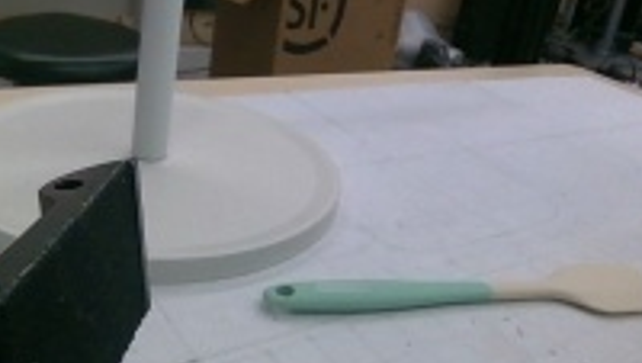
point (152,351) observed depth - 25.6 cm
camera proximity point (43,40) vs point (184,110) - point (184,110)
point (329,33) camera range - 196.4 cm
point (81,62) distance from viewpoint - 117.9 cm
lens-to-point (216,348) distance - 26.4 cm
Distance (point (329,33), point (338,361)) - 176.4 cm
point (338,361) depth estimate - 26.8 cm
